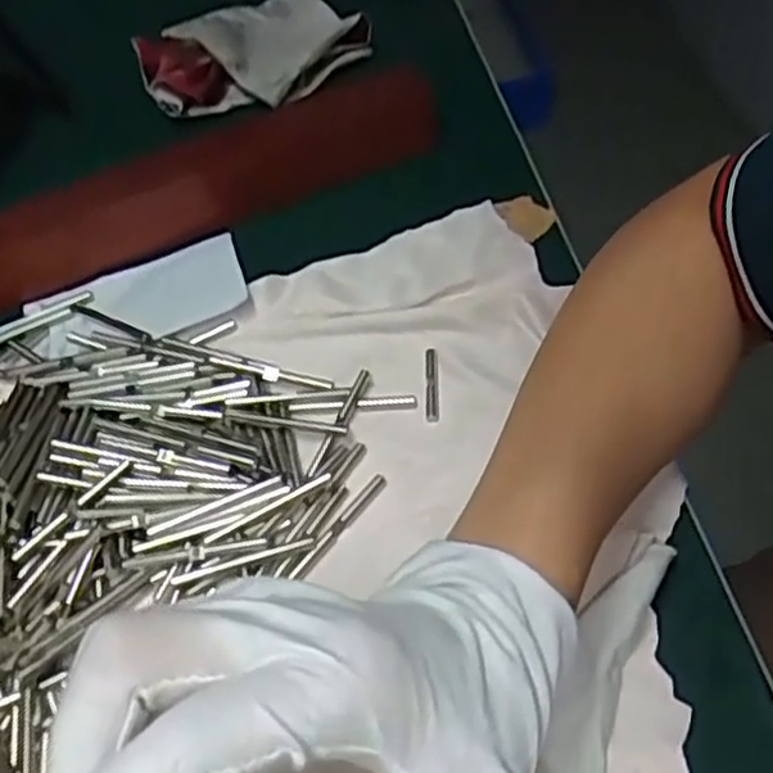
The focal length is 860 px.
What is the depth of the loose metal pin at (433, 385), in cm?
36.2
